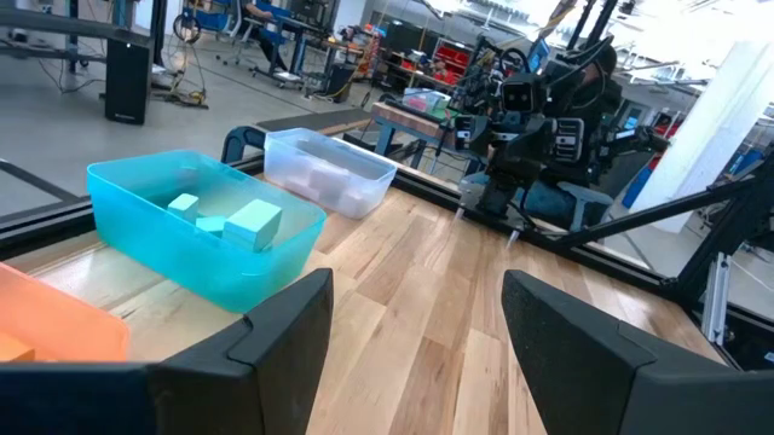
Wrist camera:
**Tell me how far the end effector's fingertips are from the translucent orange bin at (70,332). (Unit: cm)**
21.4 cm

